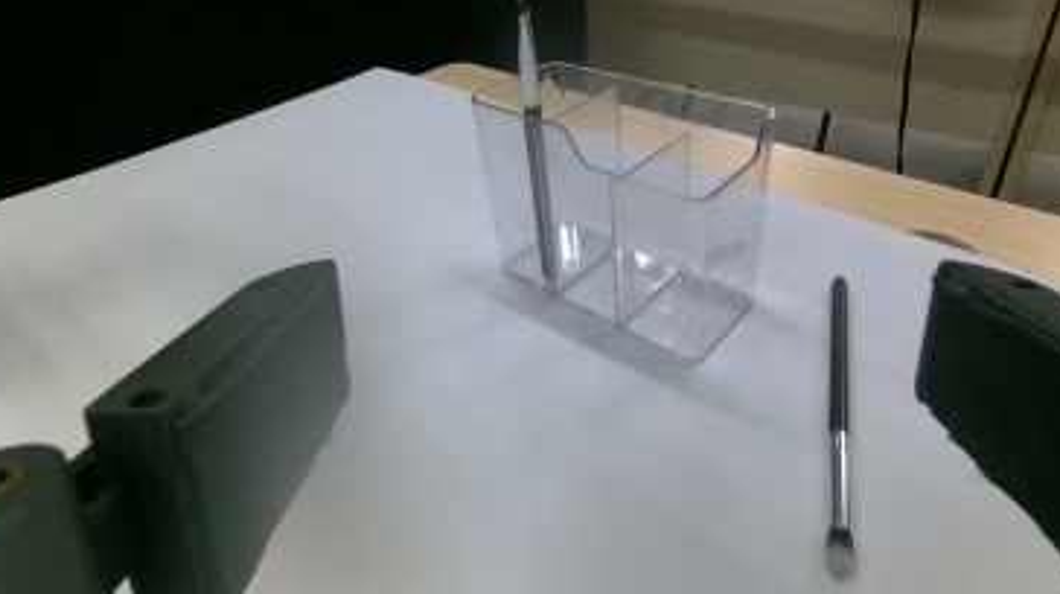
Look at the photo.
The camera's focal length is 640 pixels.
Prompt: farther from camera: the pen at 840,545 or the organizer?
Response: the organizer

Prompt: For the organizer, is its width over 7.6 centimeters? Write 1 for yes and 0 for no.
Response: 1

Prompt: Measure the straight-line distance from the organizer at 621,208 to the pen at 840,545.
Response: 14.2 centimeters

